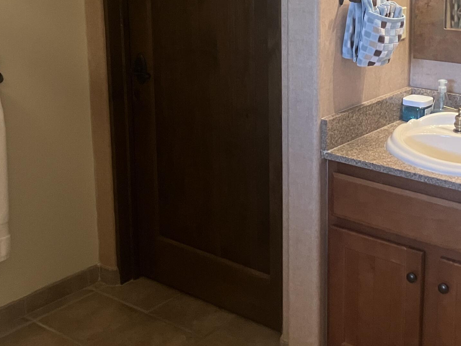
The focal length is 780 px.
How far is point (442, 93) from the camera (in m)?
2.702
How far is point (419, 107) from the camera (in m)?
2.767
